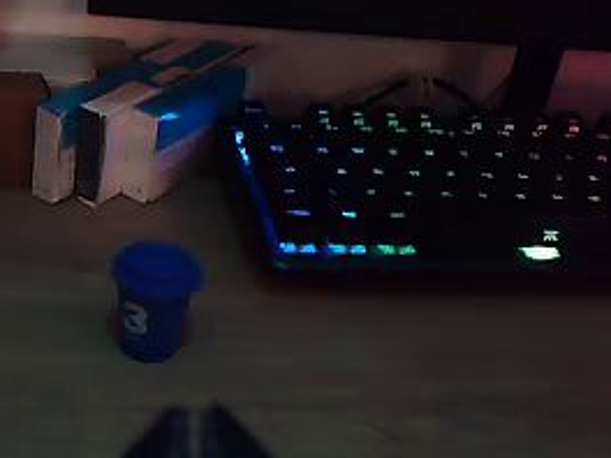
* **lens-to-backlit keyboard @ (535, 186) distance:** 21.2 inches.
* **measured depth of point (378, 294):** 19.0 inches.
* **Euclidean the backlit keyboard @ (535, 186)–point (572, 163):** 1.5 inches.
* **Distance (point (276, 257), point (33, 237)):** 4.3 inches.
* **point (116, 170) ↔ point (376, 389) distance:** 6.7 inches.
